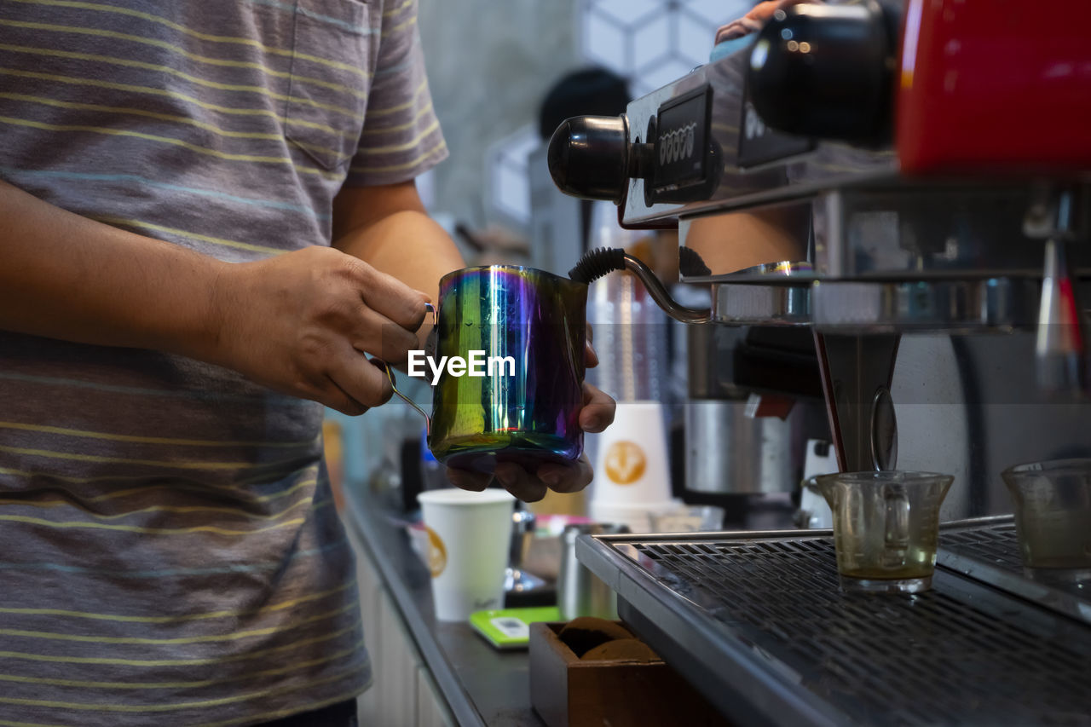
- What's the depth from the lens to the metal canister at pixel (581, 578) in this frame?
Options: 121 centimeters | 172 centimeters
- 121 centimeters
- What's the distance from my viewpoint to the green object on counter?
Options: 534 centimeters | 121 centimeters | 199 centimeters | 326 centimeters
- 121 centimeters
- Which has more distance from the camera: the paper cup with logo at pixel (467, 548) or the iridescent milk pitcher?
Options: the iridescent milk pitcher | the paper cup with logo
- the paper cup with logo
